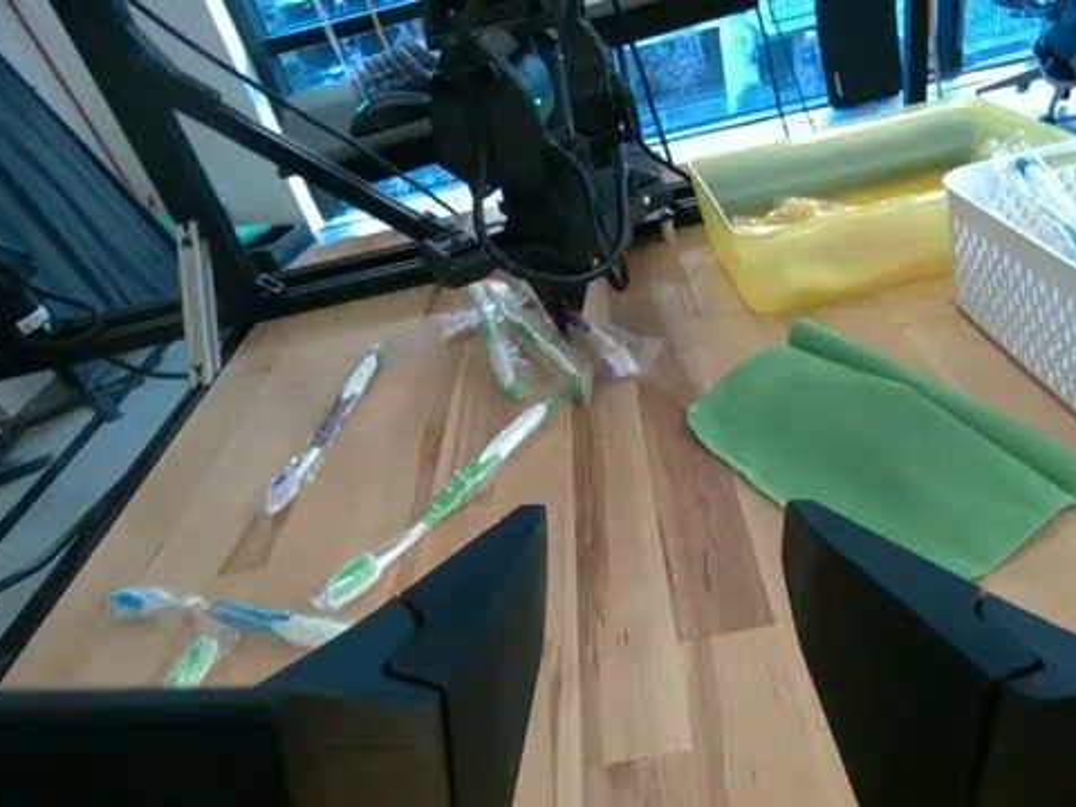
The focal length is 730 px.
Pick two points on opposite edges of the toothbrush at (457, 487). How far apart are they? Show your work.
Real size ≈ 18.7 cm
Endpoints: (320, 608), (554, 403)
Size in the image = √((554 - 320)² + (608 - 403)²) = 311 px
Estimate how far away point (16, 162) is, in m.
2.404
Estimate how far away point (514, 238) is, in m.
0.482
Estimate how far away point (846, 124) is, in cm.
64.8
